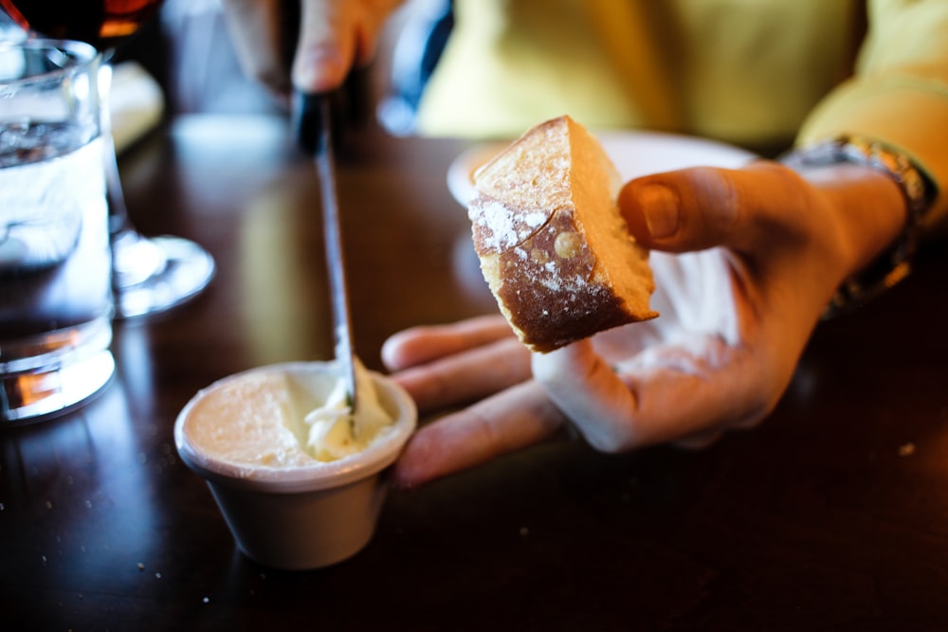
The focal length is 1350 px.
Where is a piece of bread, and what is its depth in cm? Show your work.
Position in the image: (558, 238)
Edge pixels: (526, 132), (587, 336)
Apparent size = sqrt((587 - 526)^2 + (336 - 132)^2) = 213 px
True size: about 5.6 cm
Distance = focal length * true size / apparent size = 1350 * 5.6 / 213 = 35.5 cm
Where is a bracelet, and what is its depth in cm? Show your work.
Position in the image: (914, 203)
Edge pixels: (861, 138), (884, 290)
Apparent size = sqrt((884 - 861)^2 + (290 - 138)^2) = 154 px
True size: about 5.8 cm
Distance = focal length * true size / apparent size = 1350 * 5.8 / 154 = 50.8 cm
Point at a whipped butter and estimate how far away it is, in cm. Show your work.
Position in the image: (284, 418)
Edge pixels: (186, 424), (389, 414)
Apparent size = sqrt((389 - 186)^2 + (424 - 414)^2) = 203 px
True size: about 5.9 cm
Distance = focal length * true size / apparent size = 1350 * 5.9 / 203 = 39.2 cm
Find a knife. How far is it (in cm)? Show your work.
Position in the image: (325, 171)
Edge pixels: (311, 94), (354, 412)
Apparent size = sqrt((354 - 311)^2 + (412 - 94)^2) = 321 px
True size: about 11.2 cm
Distance = focal length * true size / apparent size = 1350 * 11.2 / 321 = 47.1 cm
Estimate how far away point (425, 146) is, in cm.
69.5
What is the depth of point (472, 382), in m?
0.451
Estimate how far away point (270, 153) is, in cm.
69.1
